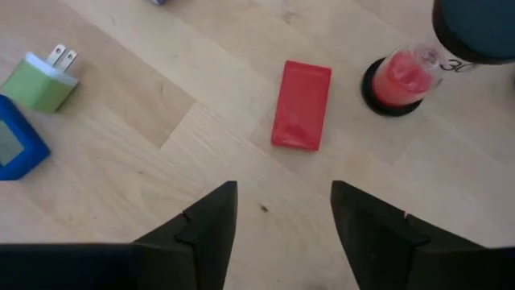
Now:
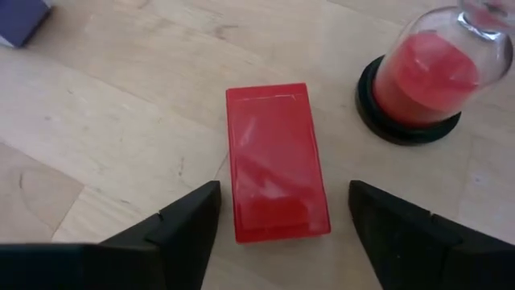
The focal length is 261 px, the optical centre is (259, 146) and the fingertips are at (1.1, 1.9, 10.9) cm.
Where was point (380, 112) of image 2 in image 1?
[371, 93]
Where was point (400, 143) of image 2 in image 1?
[378, 113]
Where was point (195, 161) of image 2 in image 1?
[259, 100]
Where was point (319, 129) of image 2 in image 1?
[332, 95]
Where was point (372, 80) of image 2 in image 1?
[374, 73]
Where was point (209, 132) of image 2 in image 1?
[270, 84]
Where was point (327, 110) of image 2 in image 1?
[342, 85]
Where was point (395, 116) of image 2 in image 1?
[378, 97]
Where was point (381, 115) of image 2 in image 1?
[371, 95]
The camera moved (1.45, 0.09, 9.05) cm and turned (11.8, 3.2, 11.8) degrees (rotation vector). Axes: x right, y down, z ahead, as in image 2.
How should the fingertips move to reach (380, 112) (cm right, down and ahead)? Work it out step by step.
Same point in image 1: (371, 93)
Lens distortion: small
With the camera's turn undone = (371, 93) rotated by (-11.8, -3.2, -11.8) degrees = (344, 128)
Parallax in x = 344 - 380 = -36 px
Pixels from centre = 344 - 259 = 85 px
Depth = (focal length × move right - pixels from centre × move ahead) / parallax = (261 × 1.45 - 85 × 9.05) / (-36) = (378.45 - 769.25) / (-36) = -390.8 / (-36) = 10.9 cm
Right of the camera = (x - centre x) × depth / focal length = (380 - 259) × 10.9 / 261 = 5.1 cm
Down from the camera = (y - centre y) × depth / focal length = (112 - 146) × 10.9 / 261 = -1.4 cm
Offset = (right, down, depth) - fingertips = (5.1, -1.4, 10.9) - (1.1, 1.9, 10.9) = (4.0, -3.3, 0.0) cm
Between the fingers? no
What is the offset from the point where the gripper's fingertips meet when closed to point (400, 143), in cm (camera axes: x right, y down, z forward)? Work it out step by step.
Same point in image 1: (378, 113)
Lens distortion: small
With the camera's turn undone = (378, 113) rotated by (-11.8, -3.2, -11.8) degrees = (356, 145)
Parallax in x = 356 - 400 = -44 px
Pixels from centre = 356 - 259 = 97 px
Depth = (focal length × move right - pixels from centre × move ahead) / parallax = (261 × 1.45 - 97 × 9.05) / (-44) = (378.45 - 877.85) / (-44) = -499.4 / (-44) = 11.3 cm
Right of the camera = (x - centre x) × depth / focal length = (400 - 259) × 11.3 / 261 = 6.1 cm
Down from the camera = (y - centre y) × depth / focal length = (143 - 146) × 11.3 / 261 = -0.1 cm
Offset = (right, down, depth) - fingertips = (6.1, -0.1, 11.3) - (1.1, 1.9, 10.9) = (5.0, -2.0, 0.4) cm
Between the fingers? no
